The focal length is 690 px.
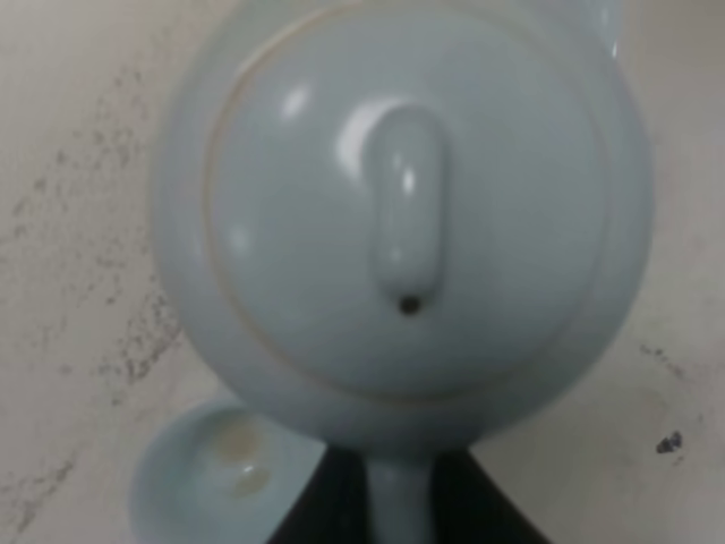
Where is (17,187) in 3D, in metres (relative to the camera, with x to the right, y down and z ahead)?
(-0.099, -0.024, 0.198)

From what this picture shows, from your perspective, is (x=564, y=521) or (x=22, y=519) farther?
(x=564, y=521)

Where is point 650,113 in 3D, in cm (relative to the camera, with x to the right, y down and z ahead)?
(9.5, -5.3, 23.3)

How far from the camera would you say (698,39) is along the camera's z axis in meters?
0.232

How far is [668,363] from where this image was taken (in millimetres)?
252

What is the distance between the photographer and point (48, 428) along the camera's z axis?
211 mm

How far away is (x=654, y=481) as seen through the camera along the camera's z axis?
260mm

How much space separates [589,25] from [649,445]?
0.151 m

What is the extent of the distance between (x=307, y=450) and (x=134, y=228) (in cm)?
8.7

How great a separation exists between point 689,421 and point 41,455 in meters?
0.224

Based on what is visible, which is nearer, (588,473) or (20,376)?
(20,376)

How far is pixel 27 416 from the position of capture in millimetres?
210

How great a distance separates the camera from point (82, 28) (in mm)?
194

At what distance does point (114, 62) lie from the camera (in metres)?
0.197

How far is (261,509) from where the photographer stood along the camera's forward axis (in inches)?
8.38

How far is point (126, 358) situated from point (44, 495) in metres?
0.049

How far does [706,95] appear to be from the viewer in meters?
0.236

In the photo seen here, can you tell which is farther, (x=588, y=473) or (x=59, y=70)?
(x=588, y=473)

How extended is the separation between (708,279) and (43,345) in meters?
0.223

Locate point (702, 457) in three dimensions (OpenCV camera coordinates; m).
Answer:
(0.127, 0.069, 0.263)

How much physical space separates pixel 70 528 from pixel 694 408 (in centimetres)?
22.0
